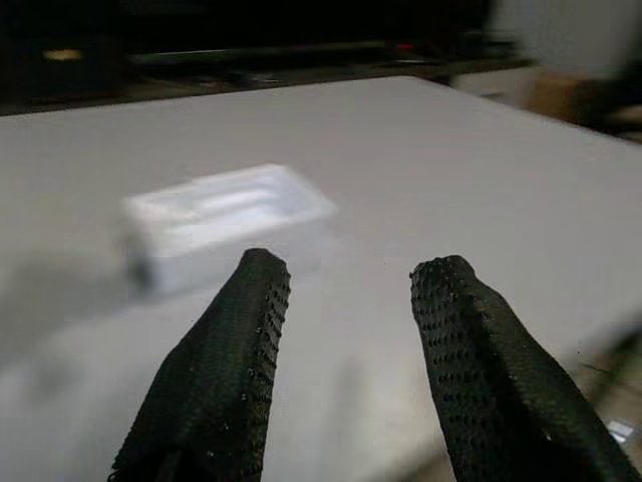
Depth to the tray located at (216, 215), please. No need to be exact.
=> 333 mm.
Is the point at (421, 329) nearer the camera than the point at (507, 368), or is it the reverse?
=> The point at (507, 368).
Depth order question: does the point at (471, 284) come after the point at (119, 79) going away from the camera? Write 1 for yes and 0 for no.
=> 0
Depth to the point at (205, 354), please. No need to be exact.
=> 63 mm.
